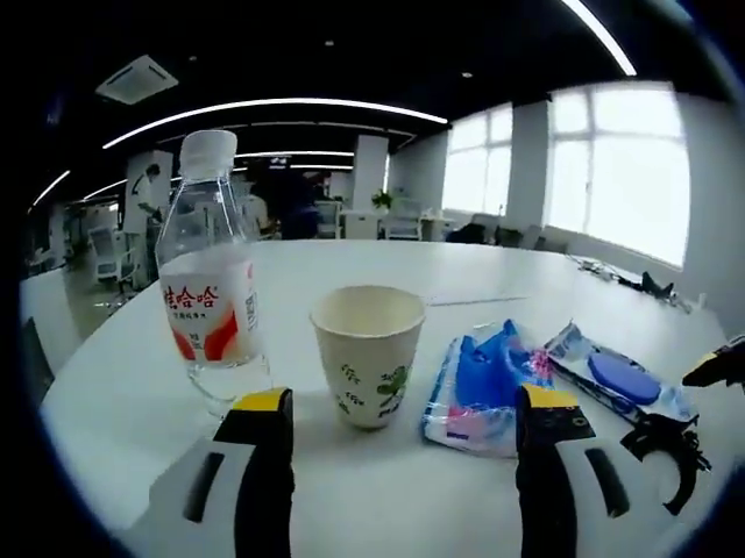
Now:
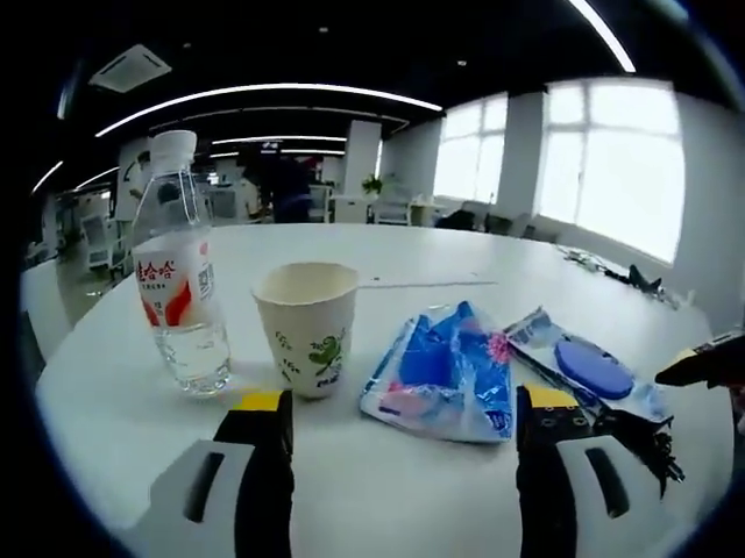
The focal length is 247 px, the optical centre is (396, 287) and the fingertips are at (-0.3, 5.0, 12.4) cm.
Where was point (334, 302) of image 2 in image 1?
[409, 332]
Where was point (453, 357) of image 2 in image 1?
[513, 377]
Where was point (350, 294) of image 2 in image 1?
[421, 322]
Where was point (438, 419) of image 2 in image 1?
[503, 438]
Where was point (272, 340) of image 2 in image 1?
[333, 371]
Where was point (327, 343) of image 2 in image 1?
[397, 373]
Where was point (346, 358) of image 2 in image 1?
[407, 385]
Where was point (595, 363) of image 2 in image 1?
[625, 371]
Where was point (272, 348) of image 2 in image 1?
[330, 378]
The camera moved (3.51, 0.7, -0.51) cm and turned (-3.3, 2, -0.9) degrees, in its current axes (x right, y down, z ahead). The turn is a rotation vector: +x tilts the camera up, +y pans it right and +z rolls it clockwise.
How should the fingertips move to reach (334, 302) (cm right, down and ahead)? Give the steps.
In image 1: (409, 332)
Lens distortion: small
Without the rotation = (409, 332) rotated by (3.3, -2, 0.9) degrees = (400, 318)
Shift in x = 400 - 334 = 66 px
Pixels from centre = 400 - 396 = 4 px
Depth = (focal length * move right - pixels from centre * move ahead) / shift = (247 * 3.51 - 4 * (-0.51)) / 66 = (866.97 - (-2.04)) / 66 = 869.01 / 66 = 13.2 cm
Right of the camera = (x - centre x) * depth / focal length = (334 - 396) * 13.2 / 247 = -3.3 cm
Down from the camera = (y - centre y) * depth / focal length = (302 - 287) * 13.2 / 247 = 0.8 cm
Offset = (right, down, depth) - fingertips = (-3.3, 0.8, 13.2) - (-0.3, 5.0, 12.4) = (-3.0, -4.2, 0.8) cm
Between the fingers? no
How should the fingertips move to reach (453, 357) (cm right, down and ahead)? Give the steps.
In image 1: (513, 377)
Lens distortion: too large to triangulate
Depth by eye ≈ 15.8 cm
Right of the camera ≈ 3.8 cm
Down from the camera ≈ 4.7 cm
Offset = (right, down, depth) - fingertips = (3.8, 4.7, 15.8) - (-0.3, 5.0, 12.4) = (4.1, -0.3, 3.4) cm
Between the fingers? no
